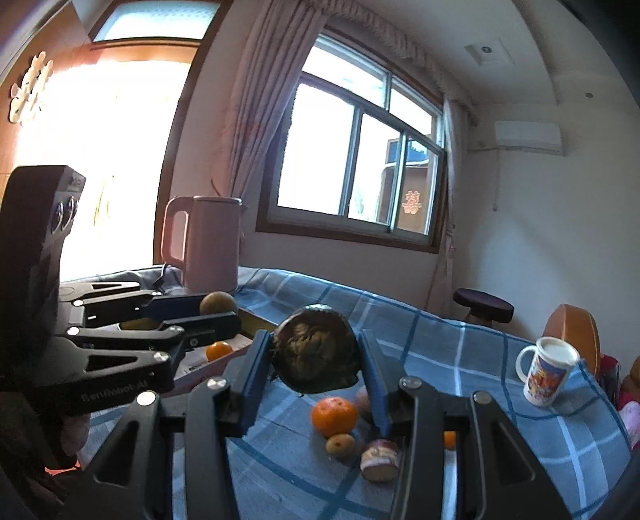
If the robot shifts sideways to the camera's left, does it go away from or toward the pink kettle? toward
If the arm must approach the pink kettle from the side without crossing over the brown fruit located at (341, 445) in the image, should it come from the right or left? left
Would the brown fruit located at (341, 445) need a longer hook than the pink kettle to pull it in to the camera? no
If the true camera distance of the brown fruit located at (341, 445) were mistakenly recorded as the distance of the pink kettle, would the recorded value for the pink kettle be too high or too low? too low
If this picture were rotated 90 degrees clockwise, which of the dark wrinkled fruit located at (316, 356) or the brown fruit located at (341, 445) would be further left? the brown fruit
